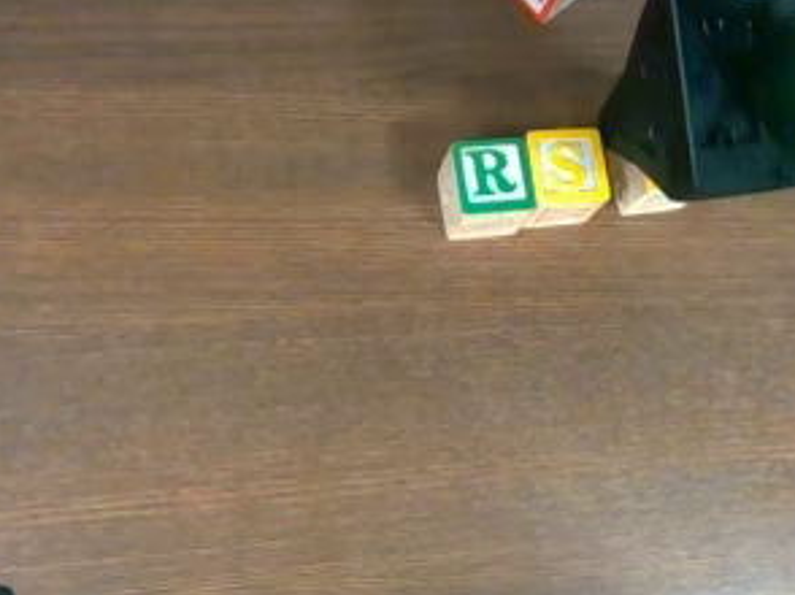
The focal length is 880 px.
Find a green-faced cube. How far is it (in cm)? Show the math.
Position in the image: (488, 193)
Opposite edges: (442, 192), (533, 184)
Apparent size = √((533 - 442)² + (192 - 184)²) = 91 px
Physical size ≈ 3.6 cm
Distance from the camera = focal length · physical size / apparent size = 880 · 3.6 / 91 = 34.8 cm
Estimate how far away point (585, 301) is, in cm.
36.6
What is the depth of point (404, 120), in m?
0.37
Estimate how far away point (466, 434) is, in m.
0.34
